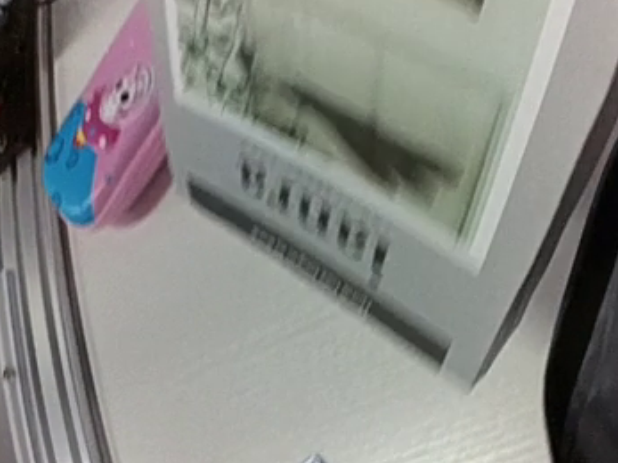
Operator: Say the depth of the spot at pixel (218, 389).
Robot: 34.4 centimetres
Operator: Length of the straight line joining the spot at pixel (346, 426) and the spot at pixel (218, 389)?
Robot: 8.5 centimetres
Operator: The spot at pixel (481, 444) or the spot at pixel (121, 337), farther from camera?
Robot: the spot at pixel (121, 337)
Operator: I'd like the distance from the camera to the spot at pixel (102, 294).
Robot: 41.2 centimetres
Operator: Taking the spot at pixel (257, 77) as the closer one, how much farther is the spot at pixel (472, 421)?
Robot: 7.3 centimetres
